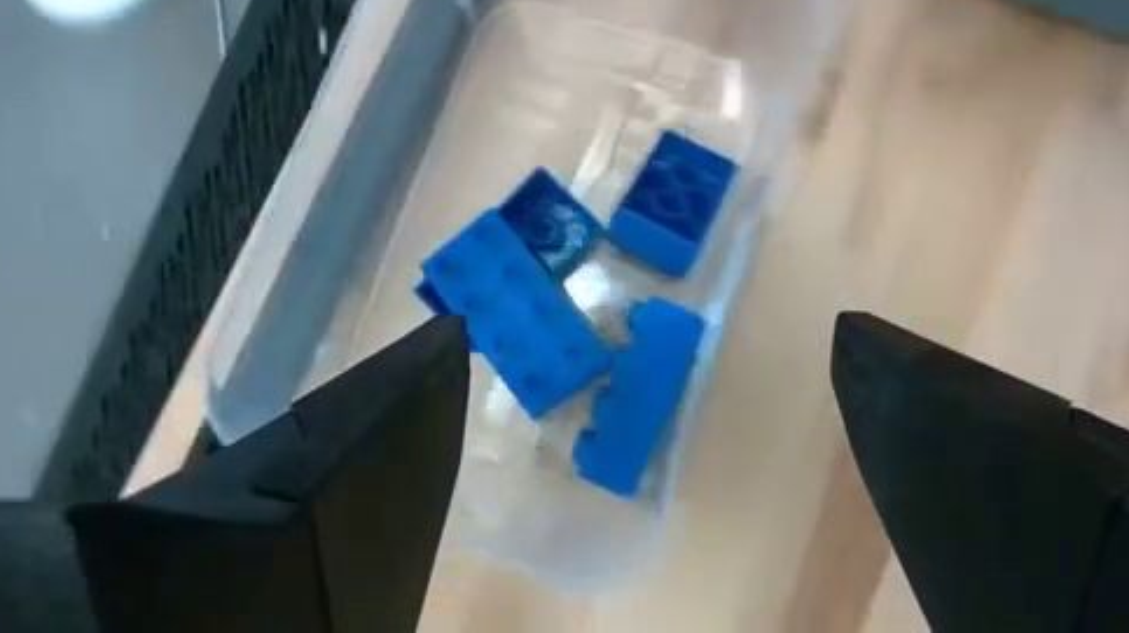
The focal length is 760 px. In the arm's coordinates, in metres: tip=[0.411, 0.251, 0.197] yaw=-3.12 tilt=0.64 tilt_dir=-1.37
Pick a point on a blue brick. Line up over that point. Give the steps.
Blue brick: at (538, 342)
Where the gripper would land: (672, 398)
Error right in the image ≈ -0.042 m
Error up in the image ≈ 0.018 m
Image right, in the arm's axes = (cos(yaw), sin(yaw)) = (cos(-3.12), sin(-3.12)) = (-1.000, -0.022)
Image up, in the arm's axes = (-sin(yaw), cos(yaw)) = (0.022, -1.000)
Move = error right · image right + error up · image up = -0.042 · (-1.000, -0.022) + 0.018 · (0.022, -1.000) = (0.042, -0.017) m
Goal = tip + move = (0.411, 0.251) + (0.042, -0.017) = (0.453, 0.234) m
Distance to move = √(0.042² + (-0.017)²) = 0.045 m
Lined up before moving (within 0.02 m)? 0.045 ≥ 0.02, so no
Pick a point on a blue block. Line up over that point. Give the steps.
Blue block: at (636, 402)
Where the gripper would land: (672, 398)
Error right in the image ≈ -0.011 m
Error up in the image ≈ -0.001 m
Image right, in the arm's axes = (cos(yaw), sin(yaw)) = (cos(-3.12), sin(-3.12)) = (-1.000, -0.022)
Image up, in the arm's axes = (-sin(yaw), cos(yaw)) = (0.022, -1.000)
Move = error right · image right + error up · image up = -0.011 · (-1.000, -0.022) + (-0.001) · (0.022, -1.000) = (0.011, 0.001) m
Goal = tip + move = (0.411, 0.251) + (0.011, 0.001) = (0.422, 0.252) m
Distance to move = √(0.011² + 0.001²) = 0.011 m
Lined up before moving (within 0.02 m)? 0.011 < 0.02, so yes
